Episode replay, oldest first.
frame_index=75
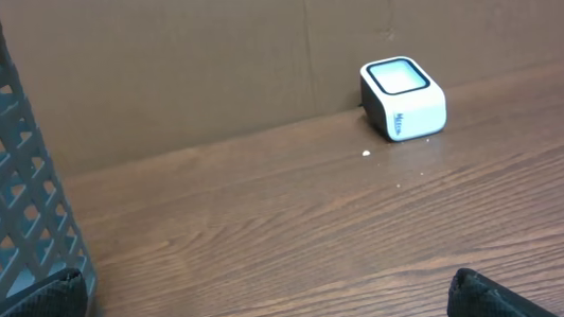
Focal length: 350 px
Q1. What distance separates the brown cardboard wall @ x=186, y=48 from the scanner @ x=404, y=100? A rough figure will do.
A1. Estimated: 14 inches.

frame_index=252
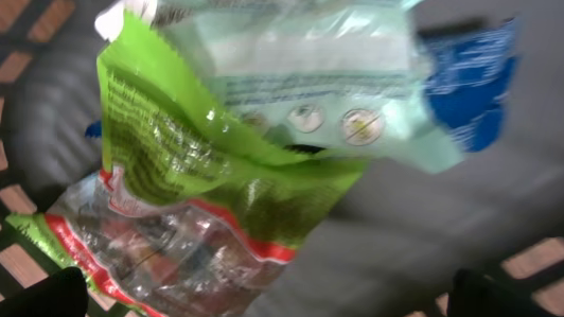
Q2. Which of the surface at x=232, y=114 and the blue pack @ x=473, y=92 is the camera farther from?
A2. I'd go with the blue pack @ x=473, y=92.

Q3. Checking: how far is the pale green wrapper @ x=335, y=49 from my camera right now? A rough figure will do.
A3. About 4 inches.

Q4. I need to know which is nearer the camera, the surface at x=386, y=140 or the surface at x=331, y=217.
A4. The surface at x=386, y=140, I think.

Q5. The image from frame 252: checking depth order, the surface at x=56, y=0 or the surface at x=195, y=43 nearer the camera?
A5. I'd say the surface at x=195, y=43.

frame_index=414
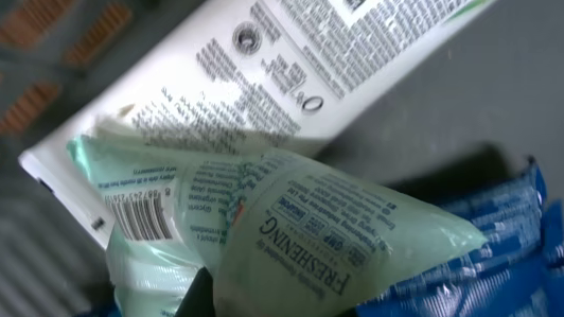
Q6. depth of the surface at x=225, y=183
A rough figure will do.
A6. Approximately 4 inches.

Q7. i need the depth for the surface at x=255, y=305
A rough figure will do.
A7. Its depth is about 3 inches.

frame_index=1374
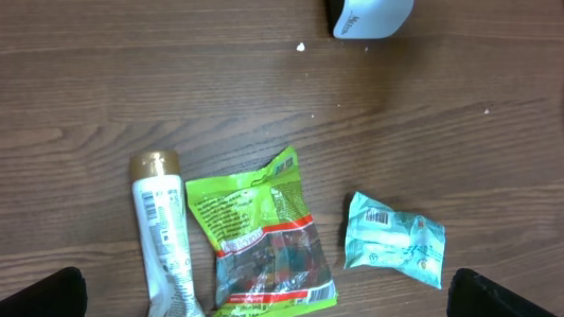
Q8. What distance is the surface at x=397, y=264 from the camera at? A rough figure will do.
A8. I'd estimate 14 inches.

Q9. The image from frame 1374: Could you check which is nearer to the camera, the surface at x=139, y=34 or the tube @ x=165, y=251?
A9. The tube @ x=165, y=251 is closer.

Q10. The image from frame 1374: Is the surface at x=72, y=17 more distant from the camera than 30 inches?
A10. no

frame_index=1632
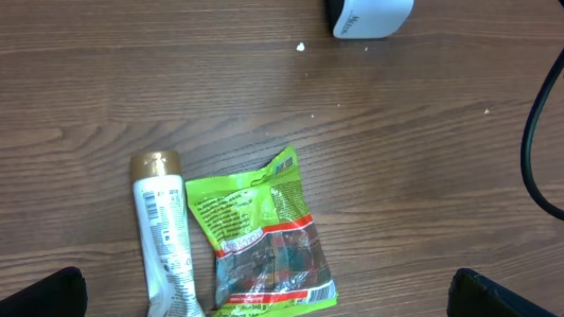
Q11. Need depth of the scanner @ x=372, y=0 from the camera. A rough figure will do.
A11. Somewhere near 16 inches.

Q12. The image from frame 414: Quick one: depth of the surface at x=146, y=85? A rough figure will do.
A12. The depth is 4 inches.

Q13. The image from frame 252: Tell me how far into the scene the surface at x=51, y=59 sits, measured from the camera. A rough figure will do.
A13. Approximately 7 inches.

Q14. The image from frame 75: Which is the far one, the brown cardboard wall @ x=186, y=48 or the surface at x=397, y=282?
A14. The brown cardboard wall @ x=186, y=48 is the farther one.

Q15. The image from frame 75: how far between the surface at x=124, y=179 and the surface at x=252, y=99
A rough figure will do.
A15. Around 10 inches, point to point.

